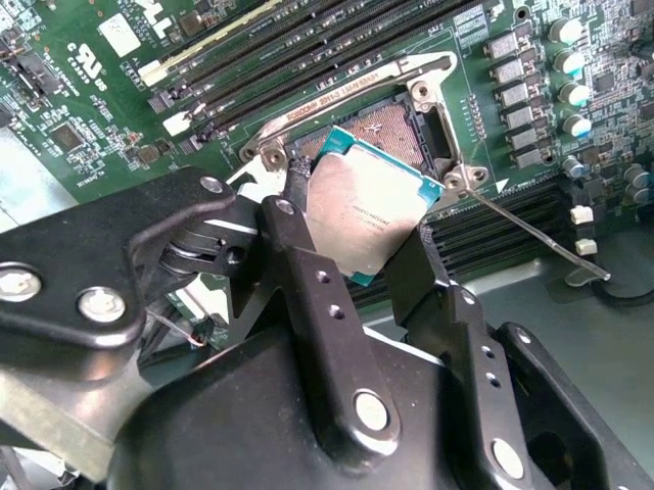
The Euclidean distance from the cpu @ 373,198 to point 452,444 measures 8.9cm.
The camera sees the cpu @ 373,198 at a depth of 14.3cm.
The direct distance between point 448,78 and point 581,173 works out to 7.8cm.
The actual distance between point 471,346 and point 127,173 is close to 17.9cm.
